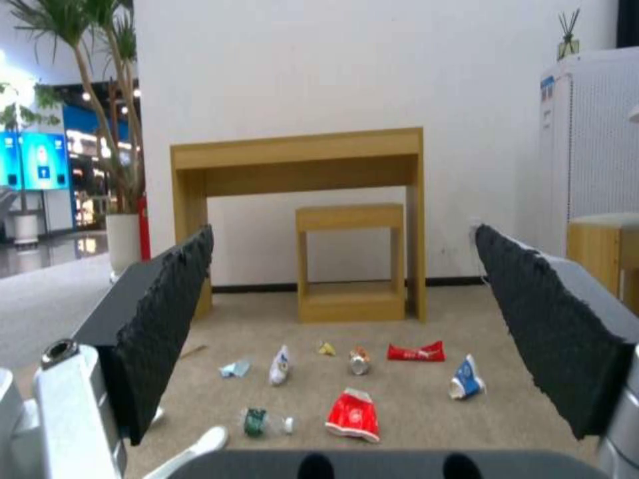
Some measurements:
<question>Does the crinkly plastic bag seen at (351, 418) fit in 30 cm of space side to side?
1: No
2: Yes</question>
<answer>2</answer>
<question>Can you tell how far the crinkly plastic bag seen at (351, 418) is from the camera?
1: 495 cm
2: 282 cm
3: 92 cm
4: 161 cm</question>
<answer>3</answer>
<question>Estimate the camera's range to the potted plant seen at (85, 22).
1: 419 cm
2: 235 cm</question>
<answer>2</answer>
